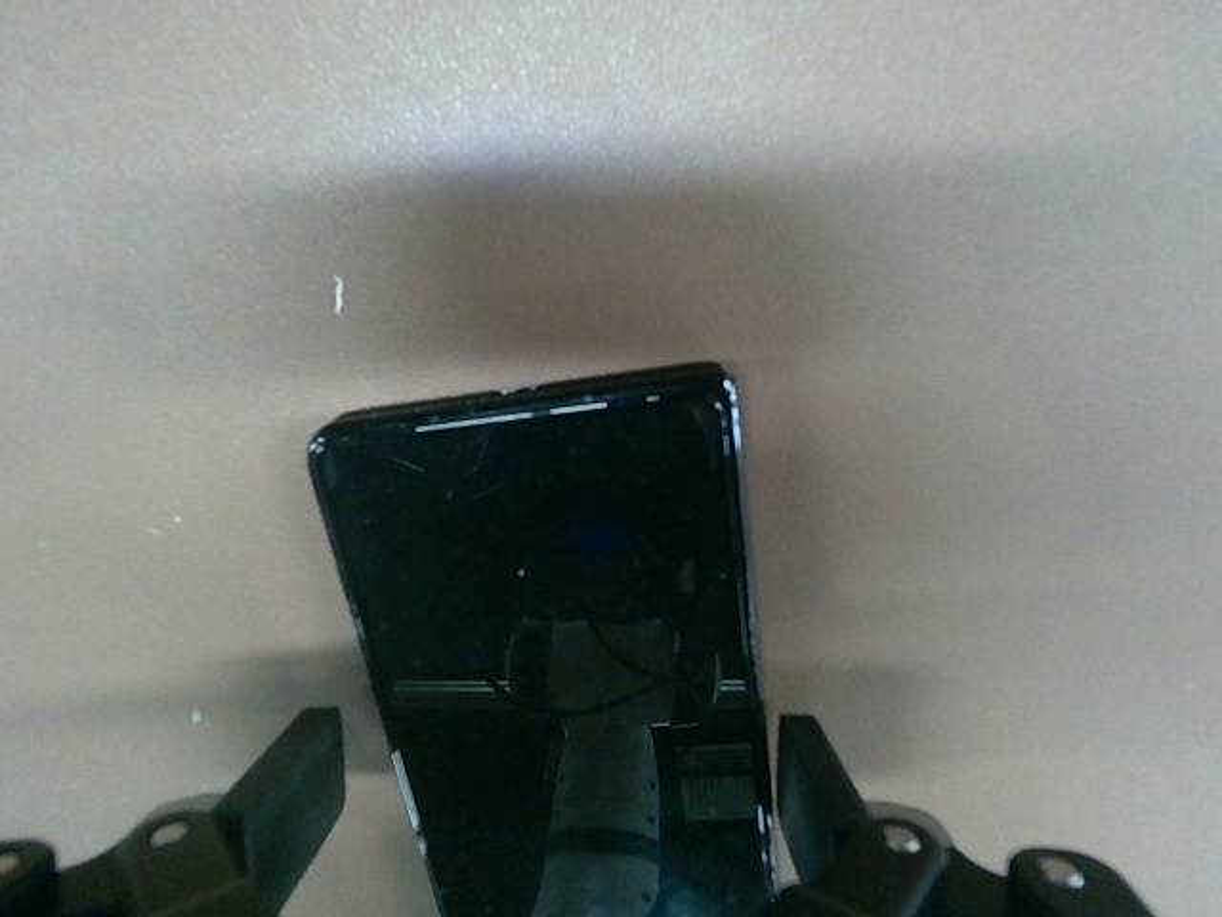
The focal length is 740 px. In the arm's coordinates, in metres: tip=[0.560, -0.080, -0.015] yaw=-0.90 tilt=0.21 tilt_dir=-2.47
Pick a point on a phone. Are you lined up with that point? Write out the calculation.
Phone: at (541, 543)
Where the gripper would land: (567, 730)
Offset right in the picture ≈ -0.002 m
Offset up in the picture ≈ 0.055 m
Picture right, in the arm's axes = (cos(yaw), sin(yaw)) = (cos(-0.90), sin(-0.90)) = (0.622, -0.783)
Picture up, in the arm's axes = (-sin(yaw), cos(yaw)) = (0.783, 0.622)
Move = offset right × picture right + offset up × picture up = -0.002 × (0.622, -0.783) + 0.055 × (0.783, 0.622) = (0.042, 0.036) m
Goal = tip + move = (0.560, -0.080) + (0.042, 0.036) = (0.602, -0.044) m
Length of the move = √(0.042² + 0.036²) = 0.055 m
Lined up (within 0.02 m)? 0.055 ≥ 0.02, so no
